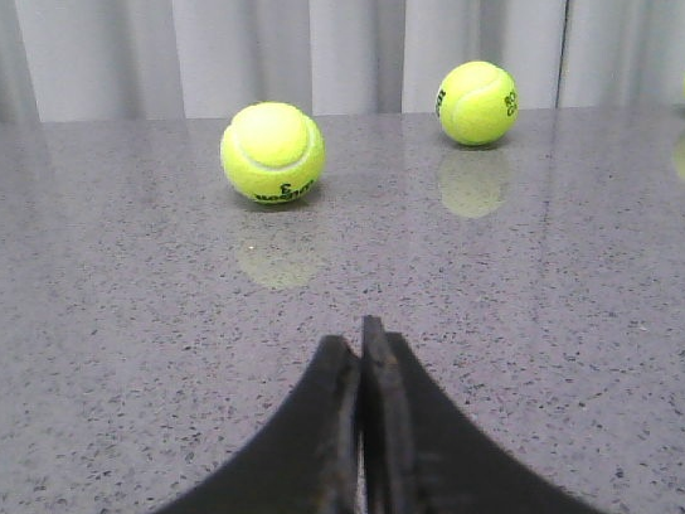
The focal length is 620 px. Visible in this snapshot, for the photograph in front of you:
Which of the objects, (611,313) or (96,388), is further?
(611,313)

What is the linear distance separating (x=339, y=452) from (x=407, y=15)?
22.38 inches

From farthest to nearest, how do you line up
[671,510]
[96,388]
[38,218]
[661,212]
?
[38,218] → [661,212] → [96,388] → [671,510]

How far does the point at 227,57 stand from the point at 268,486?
597 mm

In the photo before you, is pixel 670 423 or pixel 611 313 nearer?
pixel 670 423

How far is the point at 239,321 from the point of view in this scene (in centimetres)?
29.0

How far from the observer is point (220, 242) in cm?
37.0

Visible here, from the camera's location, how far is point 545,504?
63mm

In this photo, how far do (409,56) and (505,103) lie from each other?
0.500 feet

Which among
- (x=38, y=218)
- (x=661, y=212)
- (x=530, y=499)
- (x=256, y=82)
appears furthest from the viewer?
(x=256, y=82)

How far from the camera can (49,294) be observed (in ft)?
1.077

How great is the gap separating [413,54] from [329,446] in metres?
0.573

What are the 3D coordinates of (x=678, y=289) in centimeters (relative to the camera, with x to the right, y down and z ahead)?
(15.8, 1.5, 28.9)

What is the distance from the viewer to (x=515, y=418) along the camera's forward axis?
0.221m

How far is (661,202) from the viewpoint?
383mm

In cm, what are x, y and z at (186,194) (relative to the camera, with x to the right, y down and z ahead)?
(-11.1, -4.5, 44.4)

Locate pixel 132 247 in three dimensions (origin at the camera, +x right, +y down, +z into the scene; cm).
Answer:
(-12.4, -0.6, 37.1)

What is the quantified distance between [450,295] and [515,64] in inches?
15.61

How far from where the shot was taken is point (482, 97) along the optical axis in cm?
47.5

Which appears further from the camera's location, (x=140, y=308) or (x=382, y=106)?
(x=382, y=106)

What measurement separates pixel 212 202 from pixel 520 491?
0.384 metres

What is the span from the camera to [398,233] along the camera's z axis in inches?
14.39

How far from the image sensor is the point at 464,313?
0.283 metres
